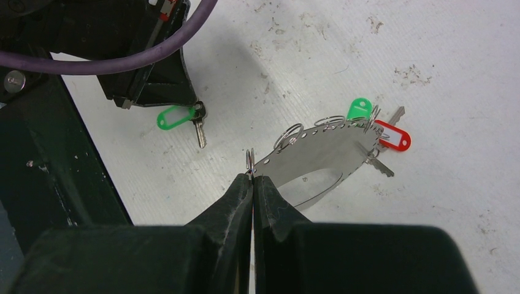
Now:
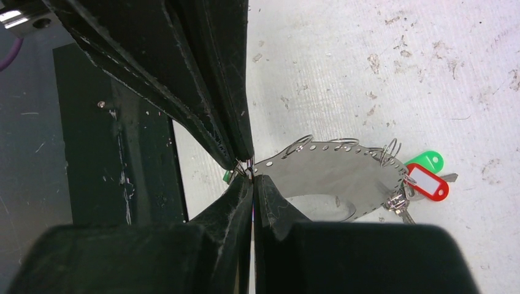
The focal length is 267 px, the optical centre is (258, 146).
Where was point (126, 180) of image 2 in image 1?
[74, 224]
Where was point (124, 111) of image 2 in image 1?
[54, 163]
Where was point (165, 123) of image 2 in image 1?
[95, 160]
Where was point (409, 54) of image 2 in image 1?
[283, 31]
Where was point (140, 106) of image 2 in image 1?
[67, 153]
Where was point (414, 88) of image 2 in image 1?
[296, 58]
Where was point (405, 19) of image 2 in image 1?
[270, 3]
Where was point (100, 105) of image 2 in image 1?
[30, 165]
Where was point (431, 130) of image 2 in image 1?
[321, 89]
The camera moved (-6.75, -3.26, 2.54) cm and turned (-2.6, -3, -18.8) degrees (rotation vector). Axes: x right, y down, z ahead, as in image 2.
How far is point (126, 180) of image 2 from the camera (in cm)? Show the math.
Match in image 1: (74, 224)
Lens distortion: small
With the camera's turn undone = (74, 224) rotated by (2.6, 3, 18.8) degrees = (82, 150)
Parallax in x = 82 − 126 = -44 px
Pixels from centre = 82 − 258 = -176 px
Depth = (focal length × move right − pixels from centre × move ahead) / parallax = (267 × (-6.75) − (-176) × 2.54) / (-44) = (-1802.25 − (-447.04)) / (-44) = -1355.21 / (-44) = 30.8 cm
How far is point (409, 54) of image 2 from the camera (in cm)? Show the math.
Match in image 1: (283, 31)
Lens distortion: small
With the camera's turn undone = (283, 31) rotated by (2.6, 3, 18.8) degrees = (337, 32)
Parallax in x = 337 − 409 = -72 px
Pixels from centre = 337 − 258 = 79 px
Depth = (focal length × move right − pixels from centre × move ahead) / parallax = (267 × (-6.75) − 79 × 2.54) / (-72) = (-1802.25 − 200.66) / (-72) = -2002.91 / (-72) = 27.8 cm
